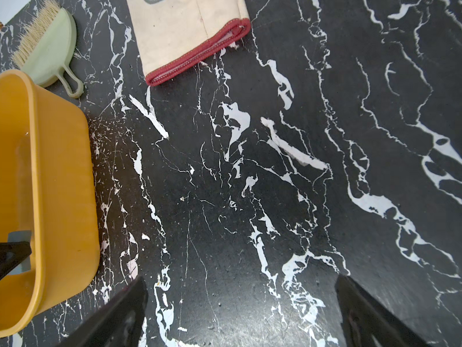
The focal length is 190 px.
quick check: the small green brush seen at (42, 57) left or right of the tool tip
left
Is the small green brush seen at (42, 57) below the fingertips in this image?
no
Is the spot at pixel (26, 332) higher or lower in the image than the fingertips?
lower
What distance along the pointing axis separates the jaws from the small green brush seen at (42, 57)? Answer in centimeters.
26.8
